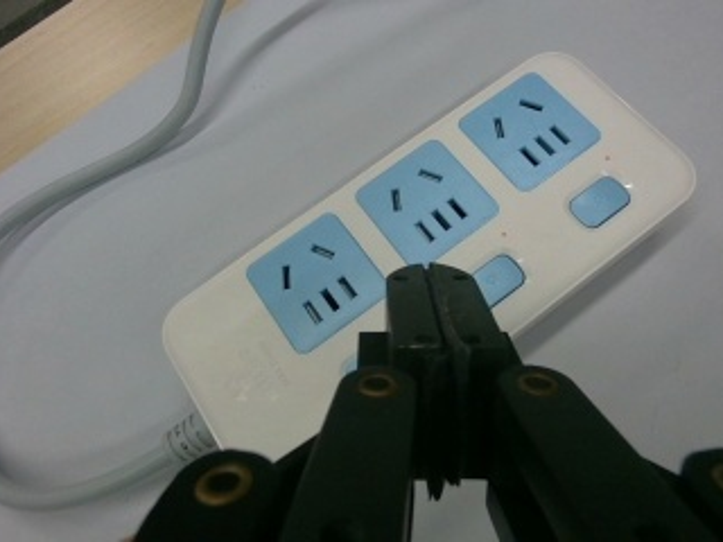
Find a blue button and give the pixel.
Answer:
(500, 276)

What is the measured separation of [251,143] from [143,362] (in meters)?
0.10

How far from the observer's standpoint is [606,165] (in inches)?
5.97

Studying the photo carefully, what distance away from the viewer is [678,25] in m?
0.21

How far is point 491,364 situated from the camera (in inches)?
3.09

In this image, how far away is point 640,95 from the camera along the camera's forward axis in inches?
7.73

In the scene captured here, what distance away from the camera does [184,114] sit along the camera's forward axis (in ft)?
0.69

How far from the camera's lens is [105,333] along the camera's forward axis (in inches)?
7.51

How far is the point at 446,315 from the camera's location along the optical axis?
0.09m

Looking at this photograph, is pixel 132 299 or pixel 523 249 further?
pixel 132 299

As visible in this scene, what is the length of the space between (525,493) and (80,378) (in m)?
0.18

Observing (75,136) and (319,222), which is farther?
(75,136)

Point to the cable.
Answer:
(30, 206)

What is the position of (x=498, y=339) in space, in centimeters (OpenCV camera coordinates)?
(2.3, 1.2, 8.1)

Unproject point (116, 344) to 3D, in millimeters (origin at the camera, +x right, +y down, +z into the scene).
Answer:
(-92, 28, 189)

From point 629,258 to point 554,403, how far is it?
0.416ft

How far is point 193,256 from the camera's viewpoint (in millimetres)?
196

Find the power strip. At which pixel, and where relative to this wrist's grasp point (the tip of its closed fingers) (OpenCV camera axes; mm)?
[428,204], offset (6, -29, 42)

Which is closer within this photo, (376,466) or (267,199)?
(376,466)

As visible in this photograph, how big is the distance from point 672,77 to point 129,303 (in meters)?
0.24
